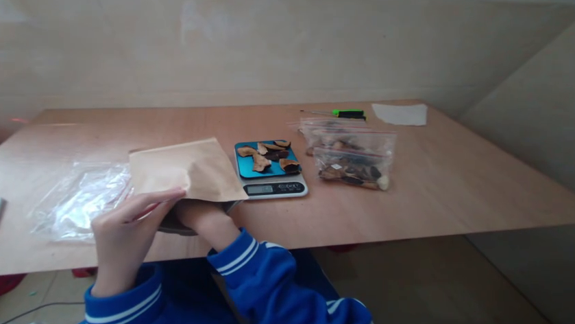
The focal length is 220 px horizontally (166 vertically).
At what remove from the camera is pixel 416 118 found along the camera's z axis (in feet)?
2.355

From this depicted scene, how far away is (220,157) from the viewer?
39.2 centimetres

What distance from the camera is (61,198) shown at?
13.72 inches

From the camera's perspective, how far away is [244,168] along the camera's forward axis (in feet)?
1.471

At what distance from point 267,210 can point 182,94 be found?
489 millimetres

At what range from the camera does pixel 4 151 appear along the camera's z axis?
0.397 meters

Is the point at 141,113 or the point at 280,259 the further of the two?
the point at 141,113

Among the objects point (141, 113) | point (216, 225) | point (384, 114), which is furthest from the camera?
point (384, 114)

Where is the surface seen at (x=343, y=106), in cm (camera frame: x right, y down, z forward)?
(18.3, -24.3, 73.3)

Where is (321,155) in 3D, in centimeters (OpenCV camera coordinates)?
(7.4, -2.1, 51.4)

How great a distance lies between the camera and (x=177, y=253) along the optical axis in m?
0.347

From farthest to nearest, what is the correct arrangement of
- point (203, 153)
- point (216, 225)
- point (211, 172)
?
point (203, 153), point (211, 172), point (216, 225)

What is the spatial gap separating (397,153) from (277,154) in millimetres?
298

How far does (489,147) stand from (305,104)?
19.42 inches

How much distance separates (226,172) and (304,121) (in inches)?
11.96

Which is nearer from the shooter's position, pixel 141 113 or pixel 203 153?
pixel 203 153

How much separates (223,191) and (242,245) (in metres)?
0.091

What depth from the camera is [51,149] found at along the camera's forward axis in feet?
1.386

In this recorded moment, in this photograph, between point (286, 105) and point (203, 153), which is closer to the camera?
point (203, 153)

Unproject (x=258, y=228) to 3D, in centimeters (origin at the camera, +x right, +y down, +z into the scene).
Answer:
(-5.1, 14.8, 39.8)

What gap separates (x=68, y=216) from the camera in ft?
1.101

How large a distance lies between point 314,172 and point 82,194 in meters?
0.457

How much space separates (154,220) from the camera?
24.1 cm
